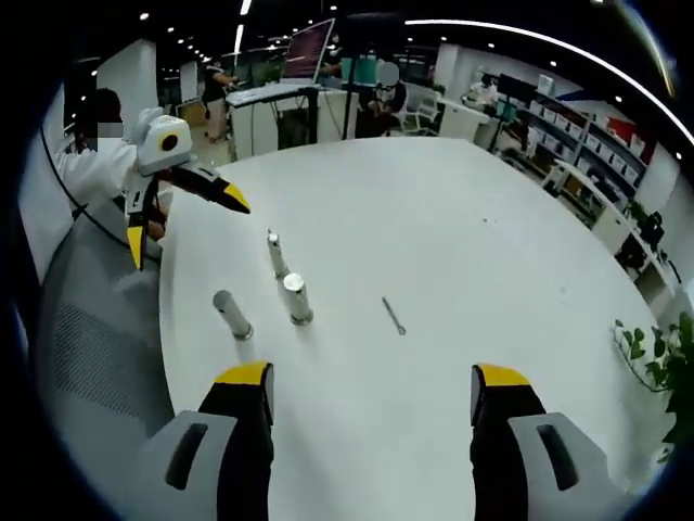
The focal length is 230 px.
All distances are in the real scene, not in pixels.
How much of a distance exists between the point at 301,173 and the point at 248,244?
238mm

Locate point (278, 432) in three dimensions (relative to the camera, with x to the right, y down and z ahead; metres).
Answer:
(-0.076, 0.151, 0.160)

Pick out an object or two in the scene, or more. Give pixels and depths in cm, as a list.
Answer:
- cotter pin [390,312]: 26.3 cm

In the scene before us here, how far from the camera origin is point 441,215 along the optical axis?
0.41 meters

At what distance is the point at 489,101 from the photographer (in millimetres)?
2847

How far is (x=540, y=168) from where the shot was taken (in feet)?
11.10

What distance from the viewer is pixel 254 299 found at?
253 mm

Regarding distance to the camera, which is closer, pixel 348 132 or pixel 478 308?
pixel 478 308

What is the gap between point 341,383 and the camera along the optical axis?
202 millimetres

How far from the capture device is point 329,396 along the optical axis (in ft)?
0.63

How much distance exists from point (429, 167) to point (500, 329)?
471mm

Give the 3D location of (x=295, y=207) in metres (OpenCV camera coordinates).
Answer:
(-0.114, -0.101, 0.380)

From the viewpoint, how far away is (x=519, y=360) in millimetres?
228

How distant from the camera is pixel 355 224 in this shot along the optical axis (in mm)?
365

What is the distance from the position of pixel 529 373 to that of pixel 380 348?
0.672ft

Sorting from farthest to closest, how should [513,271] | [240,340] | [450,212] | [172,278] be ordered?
[450,212], [513,271], [172,278], [240,340]

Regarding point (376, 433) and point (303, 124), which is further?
point (303, 124)

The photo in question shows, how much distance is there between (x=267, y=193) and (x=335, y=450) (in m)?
0.42
